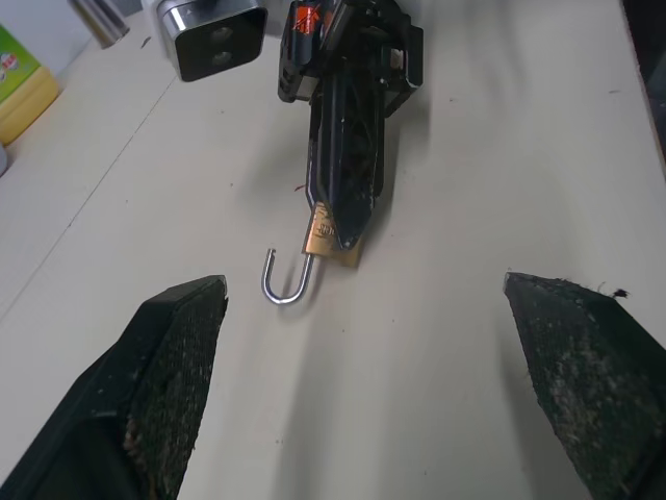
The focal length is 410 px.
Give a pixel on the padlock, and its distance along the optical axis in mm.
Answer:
(331, 240), 175 mm

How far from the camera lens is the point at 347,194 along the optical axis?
16.5 cm

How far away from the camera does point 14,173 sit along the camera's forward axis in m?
0.475

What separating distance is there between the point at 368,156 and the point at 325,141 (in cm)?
1.9

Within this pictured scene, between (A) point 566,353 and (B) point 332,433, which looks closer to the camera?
(A) point 566,353

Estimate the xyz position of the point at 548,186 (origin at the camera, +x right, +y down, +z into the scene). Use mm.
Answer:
(88, -26, 167)

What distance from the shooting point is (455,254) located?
0.546 ft

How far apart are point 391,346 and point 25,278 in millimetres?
297

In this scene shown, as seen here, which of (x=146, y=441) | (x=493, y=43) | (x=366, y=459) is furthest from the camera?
(x=493, y=43)

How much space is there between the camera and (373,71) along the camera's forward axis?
0.173 meters

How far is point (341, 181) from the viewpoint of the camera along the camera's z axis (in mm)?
163

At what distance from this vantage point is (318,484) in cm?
13.7

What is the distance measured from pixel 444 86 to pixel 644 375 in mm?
200

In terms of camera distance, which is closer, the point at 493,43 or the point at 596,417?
the point at 596,417

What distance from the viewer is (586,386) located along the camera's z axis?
7.0 centimetres

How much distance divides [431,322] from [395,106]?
0.104 meters

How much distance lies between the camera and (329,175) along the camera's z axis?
0.538ft

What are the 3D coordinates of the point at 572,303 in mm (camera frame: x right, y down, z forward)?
(43, 10, 74)
